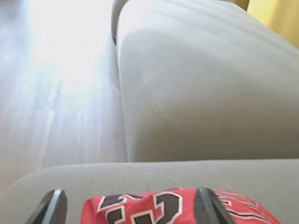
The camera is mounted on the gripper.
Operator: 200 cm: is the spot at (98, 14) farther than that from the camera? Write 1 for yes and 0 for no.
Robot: 1
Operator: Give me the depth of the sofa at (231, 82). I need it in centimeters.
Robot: Around 77.2 cm.
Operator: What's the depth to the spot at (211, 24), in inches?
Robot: Around 45.0 in.
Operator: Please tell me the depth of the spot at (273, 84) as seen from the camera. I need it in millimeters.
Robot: Around 779 mm.
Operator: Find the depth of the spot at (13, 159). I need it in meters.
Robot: Around 0.983 m.
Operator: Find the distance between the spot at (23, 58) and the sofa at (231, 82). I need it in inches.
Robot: Around 48.2 in.
